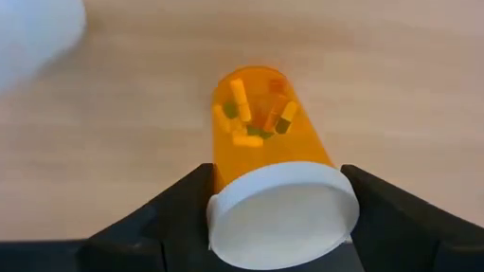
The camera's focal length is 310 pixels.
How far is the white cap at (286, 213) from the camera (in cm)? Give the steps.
True span ~ 4.1 cm
Edges: (208, 227), (358, 202)
Span in the image = sqrt((358 - 208)**2 + (227 - 202)**2) = 152 px
Distance from the camera = focal length * true span / span in the image = 310 * 4.1 / 152 = 8.4 cm
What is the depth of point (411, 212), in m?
0.07
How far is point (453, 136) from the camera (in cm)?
17.3
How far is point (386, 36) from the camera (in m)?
0.14
